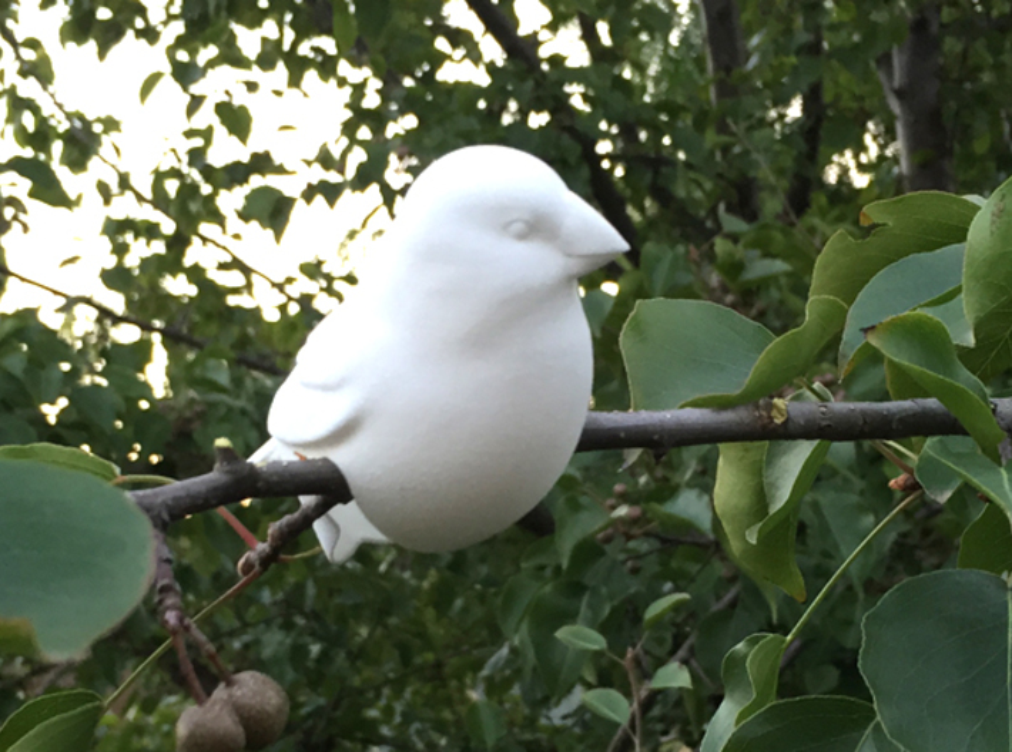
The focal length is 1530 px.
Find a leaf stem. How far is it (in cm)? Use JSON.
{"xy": [848, 564], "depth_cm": 33.1}
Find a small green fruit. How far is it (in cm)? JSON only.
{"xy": [257, 707], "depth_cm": 33.3}
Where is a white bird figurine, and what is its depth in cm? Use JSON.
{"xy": [453, 359], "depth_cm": 30.1}
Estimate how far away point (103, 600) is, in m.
0.19
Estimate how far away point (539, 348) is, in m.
0.30
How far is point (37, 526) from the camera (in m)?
0.19
